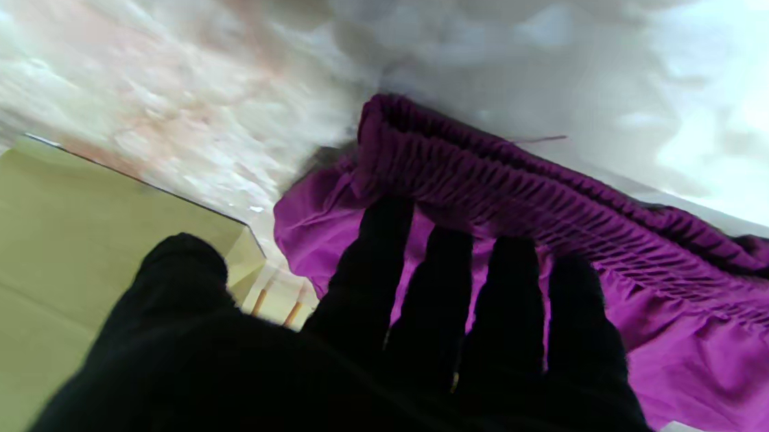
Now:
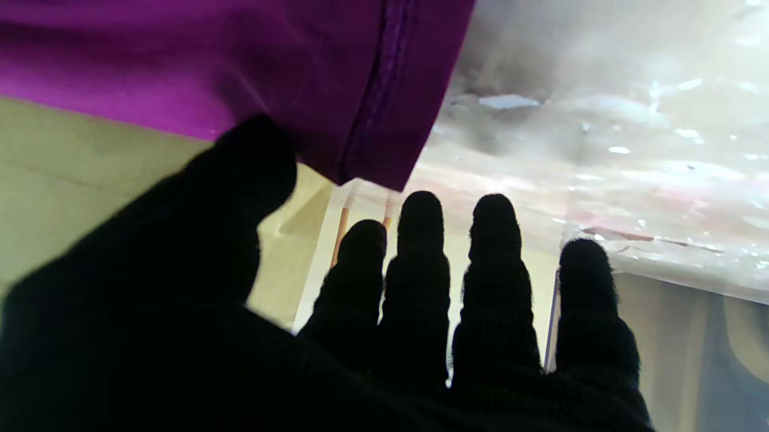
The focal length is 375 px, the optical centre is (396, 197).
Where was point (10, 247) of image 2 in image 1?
[52, 289]
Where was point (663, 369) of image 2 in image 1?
out of view
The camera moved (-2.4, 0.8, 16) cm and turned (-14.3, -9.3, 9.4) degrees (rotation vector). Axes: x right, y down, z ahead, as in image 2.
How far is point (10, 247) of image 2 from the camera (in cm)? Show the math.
Same point in image 1: (52, 289)
Lens distortion: too large to triangulate
Estimated depth ≈ 16.9 cm
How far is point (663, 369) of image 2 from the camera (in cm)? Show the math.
Same point in image 1: out of view, so can't triangulate
Estimated depth ≈ 51.9 cm
